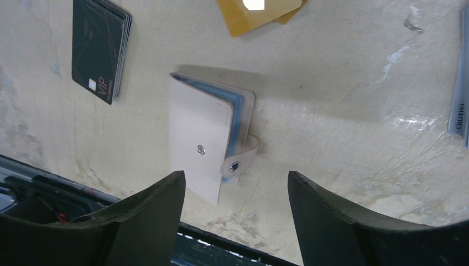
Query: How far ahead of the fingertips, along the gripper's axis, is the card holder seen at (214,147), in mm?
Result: 49mm
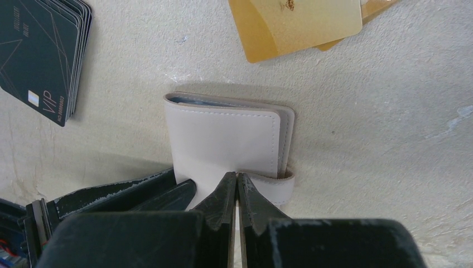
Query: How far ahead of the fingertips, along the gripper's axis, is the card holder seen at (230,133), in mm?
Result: 19mm
